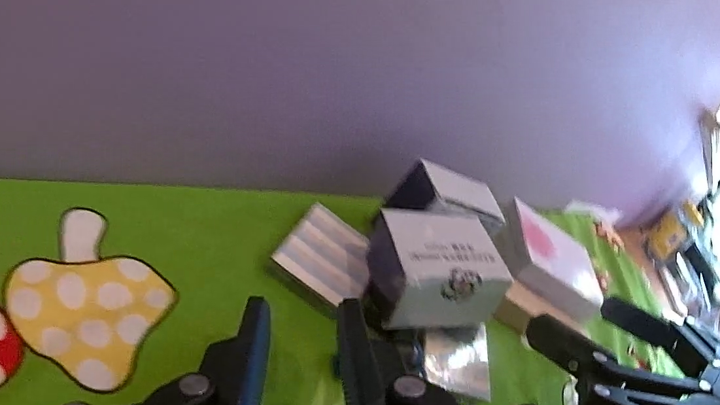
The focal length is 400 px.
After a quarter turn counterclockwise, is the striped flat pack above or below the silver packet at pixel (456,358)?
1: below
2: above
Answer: 1
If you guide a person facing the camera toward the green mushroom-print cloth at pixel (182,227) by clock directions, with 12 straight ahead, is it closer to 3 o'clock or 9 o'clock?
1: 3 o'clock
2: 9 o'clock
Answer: 1
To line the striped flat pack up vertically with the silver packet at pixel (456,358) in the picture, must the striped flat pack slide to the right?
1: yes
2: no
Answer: 1
